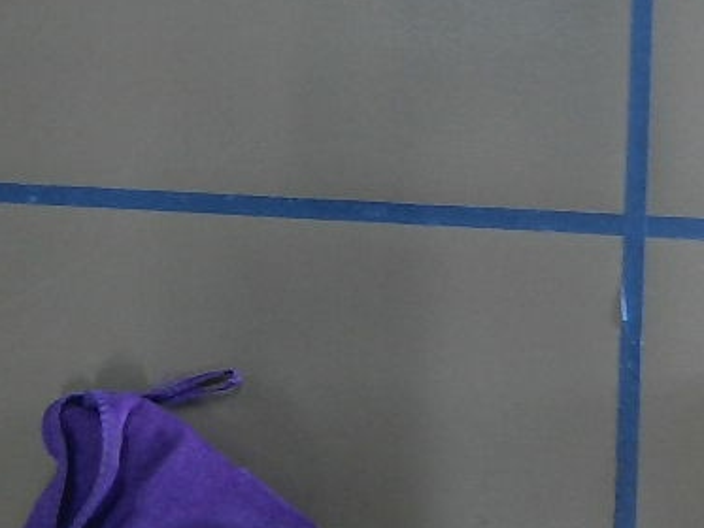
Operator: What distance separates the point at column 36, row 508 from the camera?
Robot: about 40.4 centimetres
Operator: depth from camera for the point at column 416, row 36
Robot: about 41.6 centimetres
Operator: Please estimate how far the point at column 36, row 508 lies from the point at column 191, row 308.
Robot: about 11.1 centimetres
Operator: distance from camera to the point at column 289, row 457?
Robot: about 41.1 centimetres
